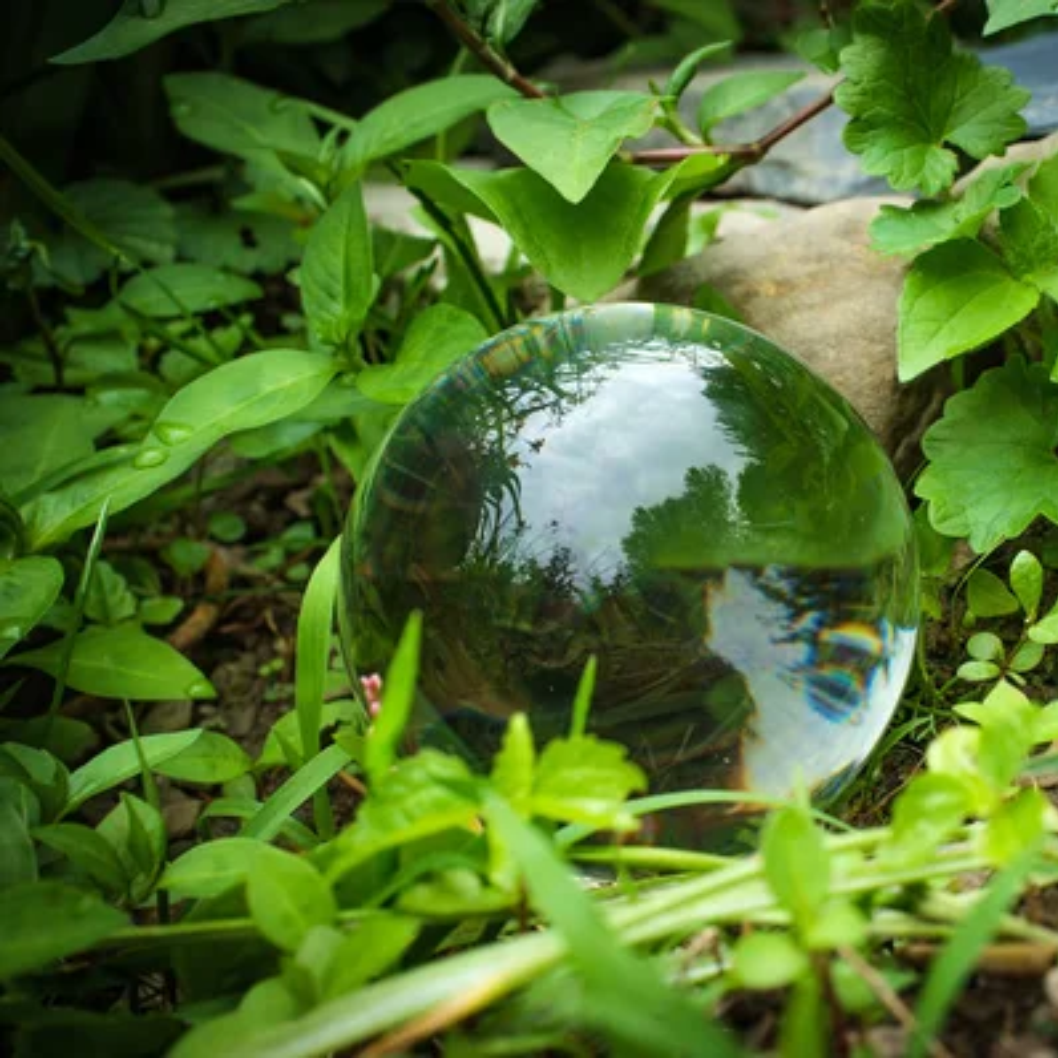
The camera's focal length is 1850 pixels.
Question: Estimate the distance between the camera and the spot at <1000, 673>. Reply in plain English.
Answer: 0.299 meters.

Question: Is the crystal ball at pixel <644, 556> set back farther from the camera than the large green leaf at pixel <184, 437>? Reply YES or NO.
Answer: NO

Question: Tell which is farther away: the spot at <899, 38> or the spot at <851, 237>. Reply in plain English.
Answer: My answer is the spot at <851, 237>.

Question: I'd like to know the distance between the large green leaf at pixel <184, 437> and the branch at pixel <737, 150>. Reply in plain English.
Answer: ~0.109 meters

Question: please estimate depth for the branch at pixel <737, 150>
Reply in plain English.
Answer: About 0.336 meters from the camera.

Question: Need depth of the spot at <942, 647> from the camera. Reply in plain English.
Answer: Roughly 0.311 meters.

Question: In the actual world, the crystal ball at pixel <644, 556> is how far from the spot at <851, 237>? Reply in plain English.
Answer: approx 0.110 meters

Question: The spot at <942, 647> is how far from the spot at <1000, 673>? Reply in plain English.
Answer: 0.015 meters

